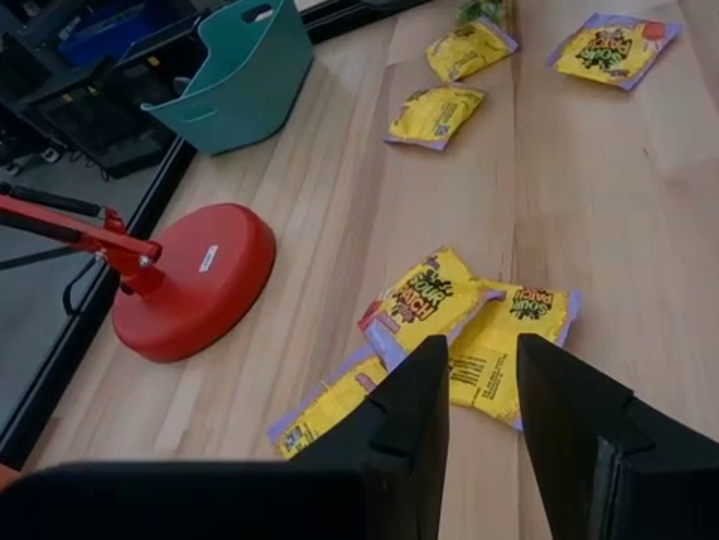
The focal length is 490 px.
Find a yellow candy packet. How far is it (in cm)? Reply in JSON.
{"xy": [477, 44], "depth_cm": 45.8}
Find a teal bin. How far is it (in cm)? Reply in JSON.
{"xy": [229, 110], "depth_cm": 49.1}
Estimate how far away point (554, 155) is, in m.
0.35
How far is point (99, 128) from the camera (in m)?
2.56
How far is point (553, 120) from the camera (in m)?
0.37
